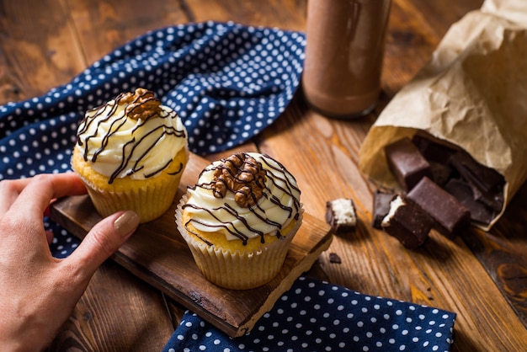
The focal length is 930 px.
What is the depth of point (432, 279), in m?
0.560
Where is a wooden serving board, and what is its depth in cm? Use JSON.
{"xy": [179, 263], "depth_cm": 53.5}
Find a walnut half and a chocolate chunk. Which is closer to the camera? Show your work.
Walnut half: at (240, 179), depth ≈ 49.6 cm
Chocolate chunk: at (440, 207), depth ≈ 58.2 cm
Compare the depths: 49.6 < 58.2
Answer: walnut half
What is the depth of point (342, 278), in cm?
55.9
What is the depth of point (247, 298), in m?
0.518
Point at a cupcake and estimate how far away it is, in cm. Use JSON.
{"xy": [240, 220], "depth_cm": 49.2}
